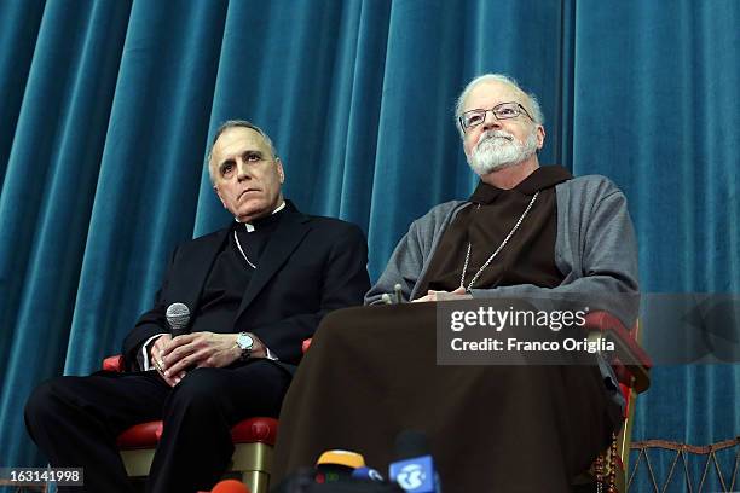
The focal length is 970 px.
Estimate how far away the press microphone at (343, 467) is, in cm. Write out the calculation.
Opposite edges: (315, 468), (365, 461)
Actual size across the view ≈ 6.6 cm
Apparent size = sqrt((365 - 315)^2 + (468 - 461)^2) = 50 px
Distance from the camera = focal length * actual size / apparent size = 970 * 6.6 / 50 = 128.0 cm
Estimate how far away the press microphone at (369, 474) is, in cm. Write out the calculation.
Opposite edges: (351, 474), (384, 478)
Actual size across the view ≈ 4.0 cm
Apparent size = sqrt((384 - 351)^2 + (478 - 474)^2) = 33 px
Distance from the camera = focal length * actual size / apparent size = 970 * 4.0 / 33 = 117.6 cm
